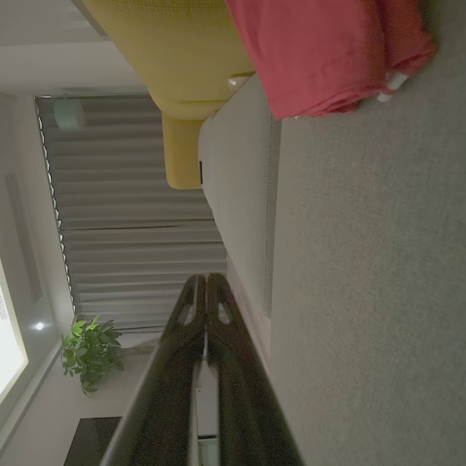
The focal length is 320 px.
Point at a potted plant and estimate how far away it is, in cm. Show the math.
Location: (88, 345)
Edges: (65, 373), (116, 332)
Span in pixels = √((116 − 65)² + (373 − 332)²) = 65 px
Real span ≈ 69.6 cm
Depth = focal length × real span / span in pixels = 320 × 69.6 / 65 = 342.6 cm
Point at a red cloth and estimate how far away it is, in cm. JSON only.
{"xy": [327, 46], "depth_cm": 15.9}
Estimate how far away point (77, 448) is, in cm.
266.3
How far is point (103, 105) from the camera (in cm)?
350.0
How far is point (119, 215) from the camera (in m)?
3.910
